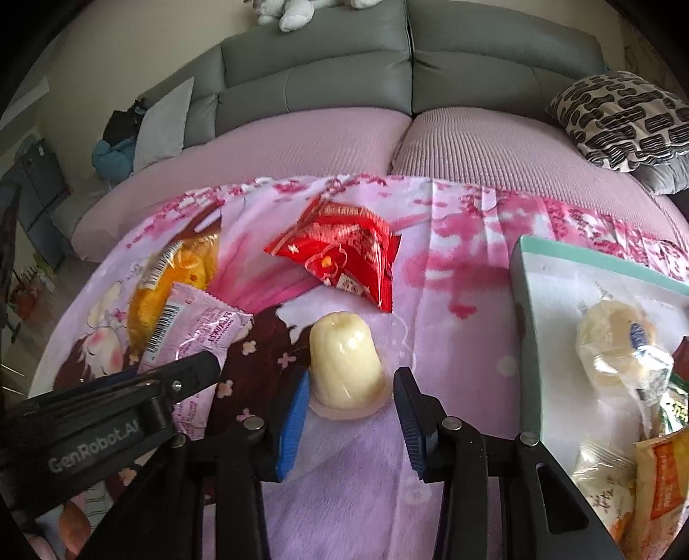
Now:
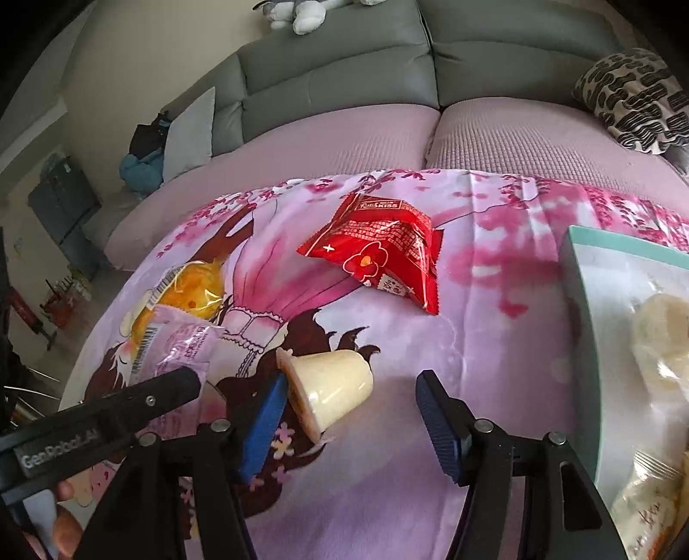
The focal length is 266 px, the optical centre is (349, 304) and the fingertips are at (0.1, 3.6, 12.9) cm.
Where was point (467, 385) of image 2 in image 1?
[417, 377]
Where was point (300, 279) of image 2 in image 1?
[265, 276]
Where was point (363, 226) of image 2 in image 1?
[325, 229]
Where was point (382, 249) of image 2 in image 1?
[342, 251]
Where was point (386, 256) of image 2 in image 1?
[345, 258]
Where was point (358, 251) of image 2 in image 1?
[320, 252]
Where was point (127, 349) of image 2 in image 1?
[96, 340]
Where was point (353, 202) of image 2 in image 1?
[318, 205]
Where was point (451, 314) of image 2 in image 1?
[404, 313]
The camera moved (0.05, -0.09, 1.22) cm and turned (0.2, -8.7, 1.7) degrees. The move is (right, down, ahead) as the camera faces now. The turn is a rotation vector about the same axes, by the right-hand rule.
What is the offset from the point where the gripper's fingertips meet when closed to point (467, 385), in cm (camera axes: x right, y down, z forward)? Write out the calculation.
In image 1: (417, 377)
Lens distortion: too large to triangulate
Depth by eye ~ 11.2 cm
Right of the camera ~ 5.5 cm
Down from the camera ~ 3.8 cm
From the fingertips = (right, down, depth) - fingertips = (5.5, 3.8, 11.2) - (0.1, 3.6, 12.9) = (5.4, 0.2, -1.7) cm
Would the fingertips close on that exact spot? no
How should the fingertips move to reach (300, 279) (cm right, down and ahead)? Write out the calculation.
In image 1: (265, 276)
Lens distortion: small
Corrected for the turn = (265, 276) rotated by (-0.2, 8.7, -1.7) degrees = (307, 280)
Parallax in x = 307 - 300 = 7 px, too small to triangulate
Depth by eye ~ 19.0 cm
Right of the camera = (x - centre x) * depth / focal length = (300 - 349) * 19.0 / 266 = -3.5 cm
Down from the camera = (y - centre y) * depth / focal length = (279 - 304) * 19.0 / 266 = -1.8 cm
From the fingertips = (right, down, depth) - fingertips = (-3.5, -1.8, 19.0) - (0.1, 3.6, 12.9) = (-3.6, -5.4, 6.1) cm
Would the fingertips close on that exact spot? no
